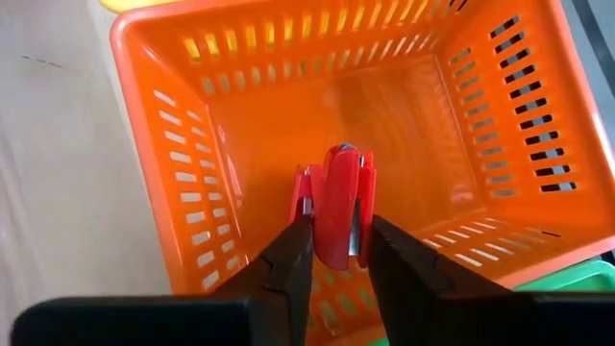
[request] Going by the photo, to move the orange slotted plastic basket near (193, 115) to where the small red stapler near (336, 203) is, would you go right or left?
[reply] right
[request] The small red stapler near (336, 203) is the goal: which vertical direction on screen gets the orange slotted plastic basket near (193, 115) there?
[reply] down
